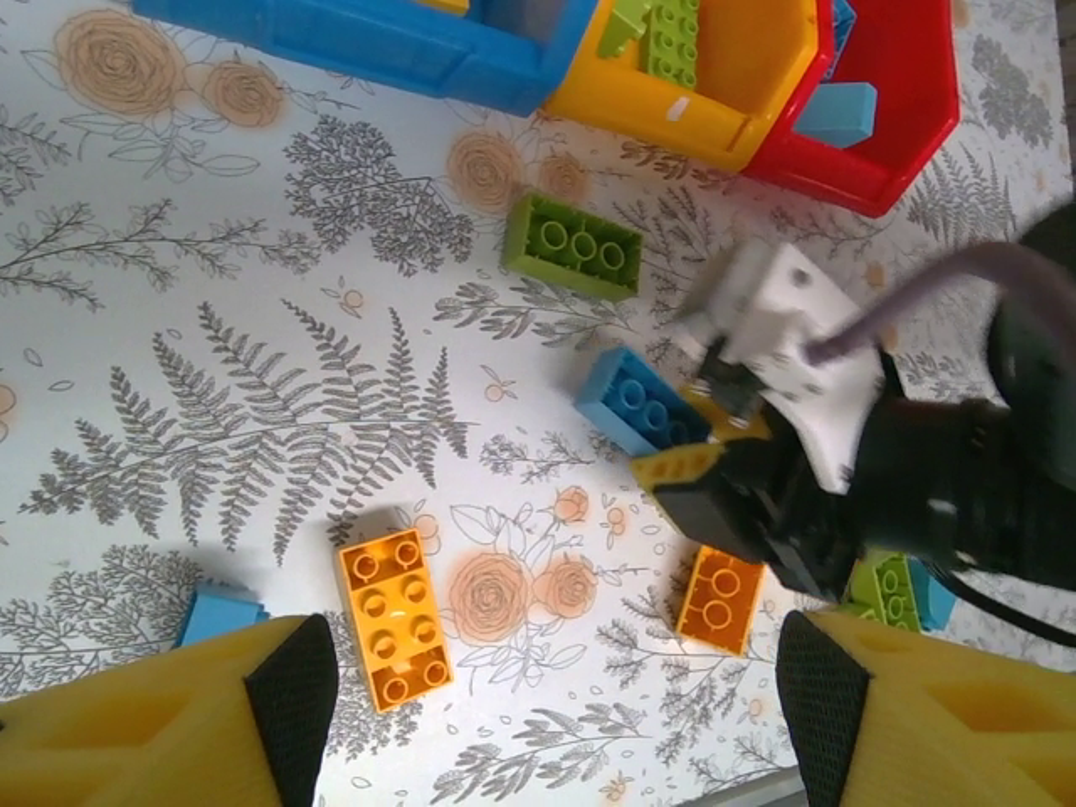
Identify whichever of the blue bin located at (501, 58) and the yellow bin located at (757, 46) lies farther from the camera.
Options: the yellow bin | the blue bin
the yellow bin
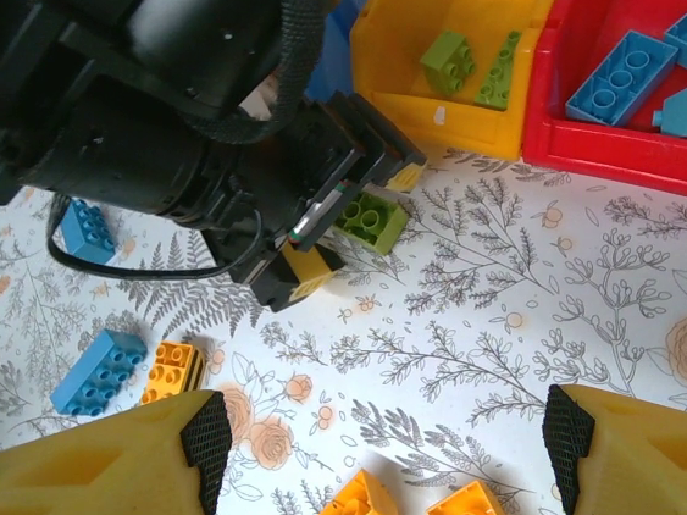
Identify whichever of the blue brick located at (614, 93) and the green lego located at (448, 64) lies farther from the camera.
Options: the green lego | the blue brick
the green lego
